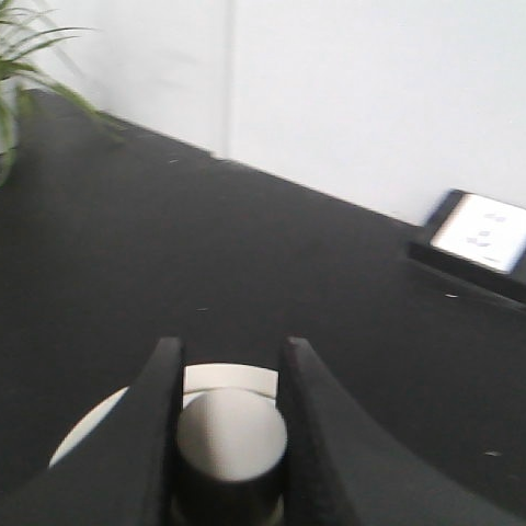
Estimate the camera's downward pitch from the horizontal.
31°
